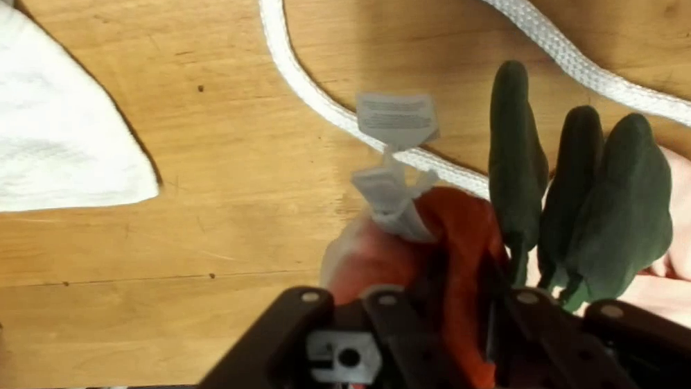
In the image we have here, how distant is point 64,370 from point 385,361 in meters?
0.539

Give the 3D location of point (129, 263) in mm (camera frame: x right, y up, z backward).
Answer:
(-182, -59, -435)

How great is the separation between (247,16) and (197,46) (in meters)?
0.038

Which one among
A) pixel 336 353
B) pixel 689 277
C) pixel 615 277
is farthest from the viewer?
pixel 689 277

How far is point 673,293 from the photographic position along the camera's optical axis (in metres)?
0.360

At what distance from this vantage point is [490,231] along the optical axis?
0.158 m

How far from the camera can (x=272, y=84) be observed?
13.06 inches

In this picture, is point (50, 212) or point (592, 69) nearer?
point (592, 69)

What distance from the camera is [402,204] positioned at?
155mm

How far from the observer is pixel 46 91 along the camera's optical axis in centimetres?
34.0

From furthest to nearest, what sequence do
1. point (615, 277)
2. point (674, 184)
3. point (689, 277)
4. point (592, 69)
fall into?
point (689, 277) → point (674, 184) → point (592, 69) → point (615, 277)

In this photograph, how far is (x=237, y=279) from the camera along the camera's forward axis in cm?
43.5

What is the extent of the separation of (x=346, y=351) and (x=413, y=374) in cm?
2.4

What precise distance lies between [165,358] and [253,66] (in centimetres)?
32.7

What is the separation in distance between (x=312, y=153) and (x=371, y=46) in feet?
0.285

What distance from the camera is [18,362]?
531 millimetres

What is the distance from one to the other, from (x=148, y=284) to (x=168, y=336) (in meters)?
0.069

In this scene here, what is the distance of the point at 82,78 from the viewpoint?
338mm

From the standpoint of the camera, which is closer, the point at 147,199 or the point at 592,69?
the point at 592,69

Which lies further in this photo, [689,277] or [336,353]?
[689,277]

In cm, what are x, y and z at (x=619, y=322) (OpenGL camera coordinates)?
(6.3, -2.9, -11.4)

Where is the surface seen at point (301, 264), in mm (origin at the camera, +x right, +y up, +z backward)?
(-36, -58, -419)

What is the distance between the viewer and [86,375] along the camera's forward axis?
1.753 feet
